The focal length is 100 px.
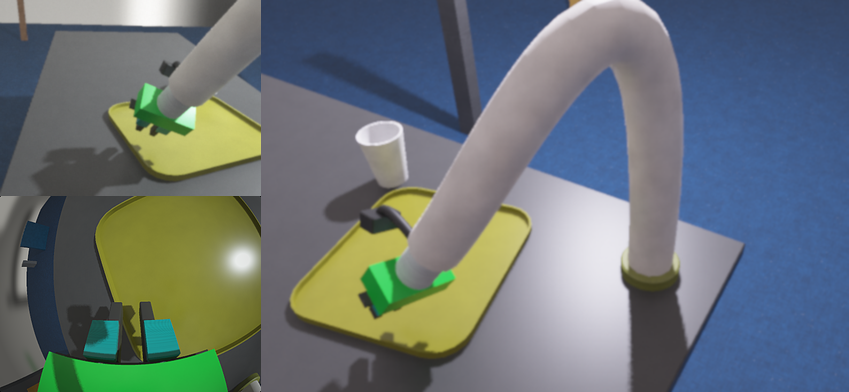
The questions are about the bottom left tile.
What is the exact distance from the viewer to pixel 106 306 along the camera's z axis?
0.556ft

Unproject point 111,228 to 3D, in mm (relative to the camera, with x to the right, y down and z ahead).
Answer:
(-35, -118, 151)

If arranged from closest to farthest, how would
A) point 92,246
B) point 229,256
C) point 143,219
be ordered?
1. point 229,256
2. point 143,219
3. point 92,246

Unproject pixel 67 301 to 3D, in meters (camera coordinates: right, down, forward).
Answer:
(-0.154, 0.017, 0.214)

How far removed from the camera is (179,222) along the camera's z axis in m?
0.11

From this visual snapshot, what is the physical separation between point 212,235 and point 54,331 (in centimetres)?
223.0

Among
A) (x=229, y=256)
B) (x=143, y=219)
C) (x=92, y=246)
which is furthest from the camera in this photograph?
(x=92, y=246)

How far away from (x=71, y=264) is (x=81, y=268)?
44mm

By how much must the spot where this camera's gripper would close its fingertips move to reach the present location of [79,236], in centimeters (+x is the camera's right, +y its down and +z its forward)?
(-11.9, -14.9, 7.4)

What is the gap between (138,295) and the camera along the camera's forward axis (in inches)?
5.65

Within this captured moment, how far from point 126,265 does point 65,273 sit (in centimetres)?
17.1

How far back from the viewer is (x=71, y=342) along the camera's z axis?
0.23 m

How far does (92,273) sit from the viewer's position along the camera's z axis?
0.17 m

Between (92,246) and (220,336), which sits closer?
(220,336)

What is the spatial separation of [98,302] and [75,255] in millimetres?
123

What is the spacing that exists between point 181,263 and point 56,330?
2.02 meters

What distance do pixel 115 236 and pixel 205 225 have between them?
0.474ft

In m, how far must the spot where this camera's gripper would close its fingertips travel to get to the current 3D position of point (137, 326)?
0.05

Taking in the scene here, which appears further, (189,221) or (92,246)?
(92,246)

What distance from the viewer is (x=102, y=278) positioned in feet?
0.55

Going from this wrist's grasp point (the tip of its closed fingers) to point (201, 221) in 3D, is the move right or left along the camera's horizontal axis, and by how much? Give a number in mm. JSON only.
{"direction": "right", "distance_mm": 105}

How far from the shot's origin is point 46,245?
1438mm

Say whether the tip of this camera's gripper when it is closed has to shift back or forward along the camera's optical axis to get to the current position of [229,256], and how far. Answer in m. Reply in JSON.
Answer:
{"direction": "back", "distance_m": 0.026}

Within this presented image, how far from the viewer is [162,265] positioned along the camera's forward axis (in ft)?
0.42

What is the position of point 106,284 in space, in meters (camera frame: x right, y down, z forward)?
(-0.041, -0.016, 0.166)

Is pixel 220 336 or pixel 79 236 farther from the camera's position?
pixel 79 236

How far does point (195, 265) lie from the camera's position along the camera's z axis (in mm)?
110
